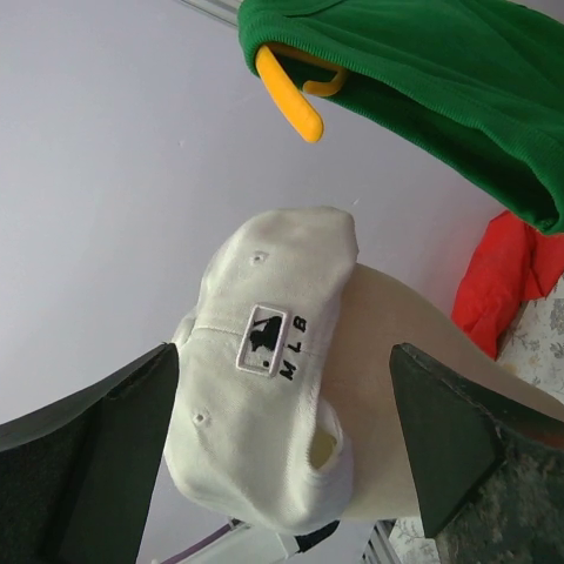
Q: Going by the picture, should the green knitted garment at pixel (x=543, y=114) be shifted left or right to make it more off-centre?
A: right
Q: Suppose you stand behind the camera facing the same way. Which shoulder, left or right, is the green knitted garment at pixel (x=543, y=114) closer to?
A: right
